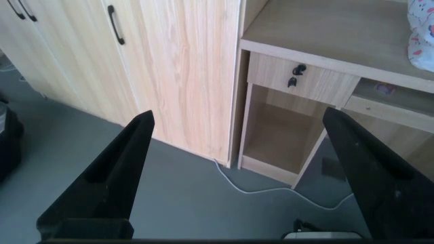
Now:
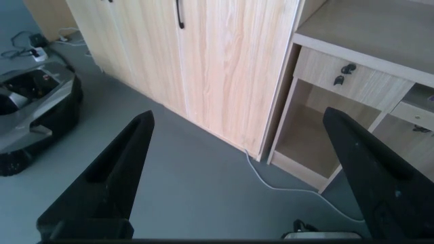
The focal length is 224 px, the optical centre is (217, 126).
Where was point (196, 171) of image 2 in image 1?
[166, 190]
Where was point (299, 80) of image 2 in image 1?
[254, 85]
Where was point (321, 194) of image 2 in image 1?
[294, 190]
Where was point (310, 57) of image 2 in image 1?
[261, 62]
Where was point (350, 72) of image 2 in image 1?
[301, 73]
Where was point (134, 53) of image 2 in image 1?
[76, 75]
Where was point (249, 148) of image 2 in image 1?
[217, 156]
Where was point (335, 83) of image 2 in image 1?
[289, 85]
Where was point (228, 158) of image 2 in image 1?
[197, 170]
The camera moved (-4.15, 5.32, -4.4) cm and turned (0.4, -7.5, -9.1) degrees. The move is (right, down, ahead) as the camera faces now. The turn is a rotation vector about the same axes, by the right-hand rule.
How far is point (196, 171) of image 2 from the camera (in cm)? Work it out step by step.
In image 1: (166, 190)
Lens distortion: small
With the camera's turn undone = (166, 190) rotated by (-0.4, 7.5, 9.1) degrees = (187, 184)
Disparity in y = 184 - 171 = 13 px
Pixels from centre = 184 - 126 = 58 px
Depth = (focal length * move down - pixels from centre * move ahead) / disparity = (224 * 5.32 - 58 * (-4.4)) / 13 = (1191.68 - (-255.2)) / 13 = 1446.88 / 13 = 111.3 cm
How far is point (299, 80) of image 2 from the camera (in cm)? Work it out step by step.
In image 1: (254, 85)
Lens distortion: small
With the camera's turn undone = (254, 85) rotated by (-0.4, 7.5, 9.1) degrees = (291, 94)
Disparity in y = 94 - 80 = 14 px
Pixels from centre = 94 - 126 = -32 px
Depth = (focal length * move down - pixels from centre * move ahead) / disparity = (224 * 5.32 - (-32) * (-4.4)) / 14 = (1191.68 - 140.8) / 14 = 1050.88 / 14 = 75.1 cm
